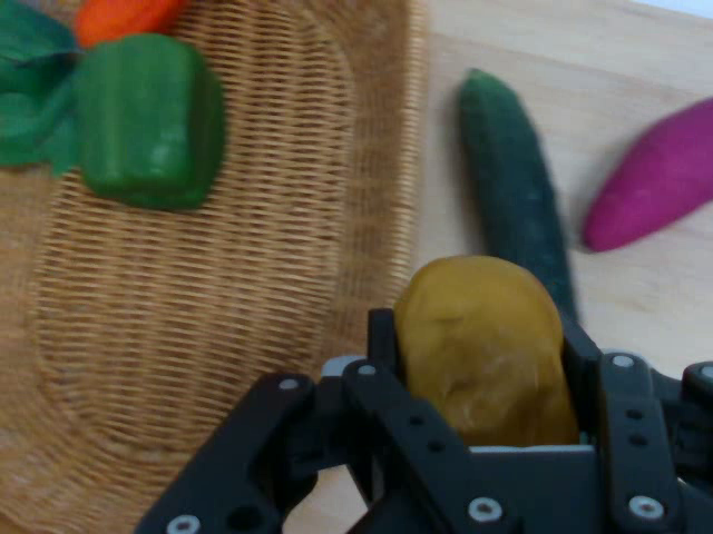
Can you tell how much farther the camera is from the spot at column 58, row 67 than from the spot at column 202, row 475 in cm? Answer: About 27.5 centimetres
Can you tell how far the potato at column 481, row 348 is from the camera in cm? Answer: About 16.1 centimetres
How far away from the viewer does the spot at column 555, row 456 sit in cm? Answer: About 11.7 centimetres
